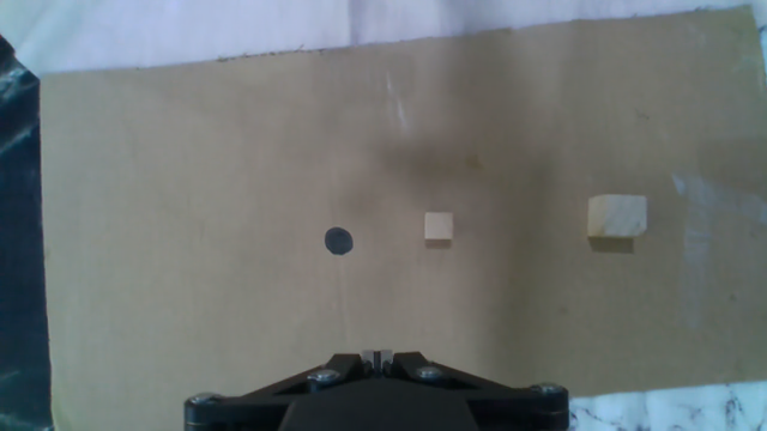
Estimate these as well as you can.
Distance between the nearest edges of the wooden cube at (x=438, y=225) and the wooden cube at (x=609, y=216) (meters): 0.104 m
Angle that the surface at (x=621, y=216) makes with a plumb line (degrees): 74°
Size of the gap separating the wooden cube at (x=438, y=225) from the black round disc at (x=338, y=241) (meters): 0.056 m
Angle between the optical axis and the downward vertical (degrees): 5°
